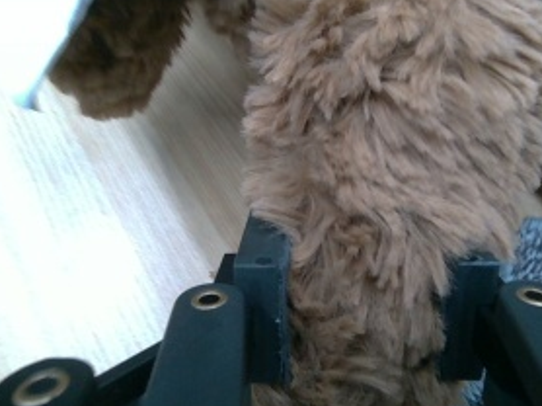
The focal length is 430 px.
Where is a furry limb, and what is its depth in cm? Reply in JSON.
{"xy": [408, 53], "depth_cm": 7.4}
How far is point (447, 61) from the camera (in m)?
0.074
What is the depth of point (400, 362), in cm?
7.8
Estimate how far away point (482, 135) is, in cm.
7.5
